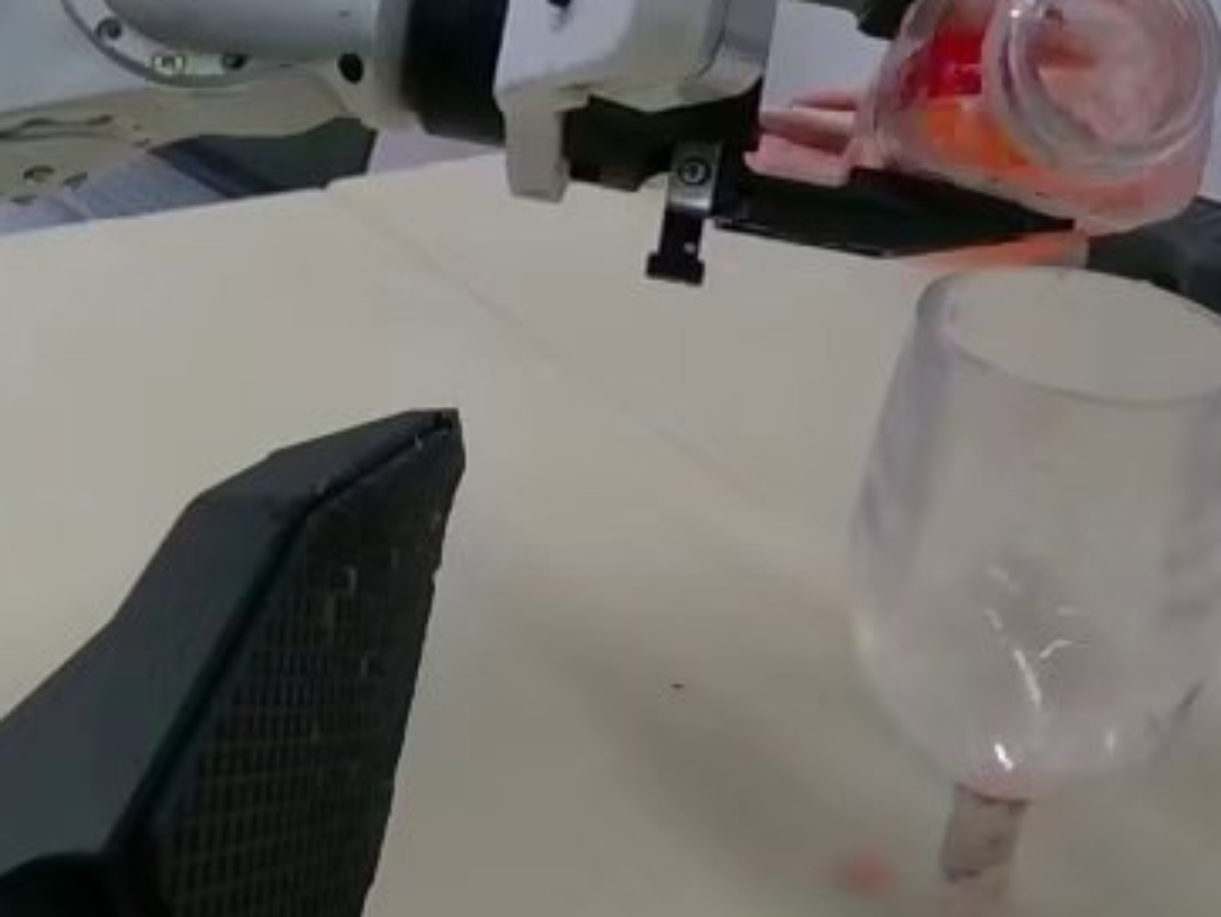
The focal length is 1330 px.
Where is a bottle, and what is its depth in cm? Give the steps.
Location: (1050, 89)
Edge pixels: (910, 22), (1210, 124)
Span in pixels = sqrt((1210 - 910)**2 + (124 - 22)**2) = 317 px
Physical span ~ 5.8 cm
Distance from the camera = focal length * physical span / span in pixels = 1330 * 5.8 / 317 = 24.3 cm
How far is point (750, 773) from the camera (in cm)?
35.9
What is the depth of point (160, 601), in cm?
7.0
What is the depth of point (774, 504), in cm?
48.9
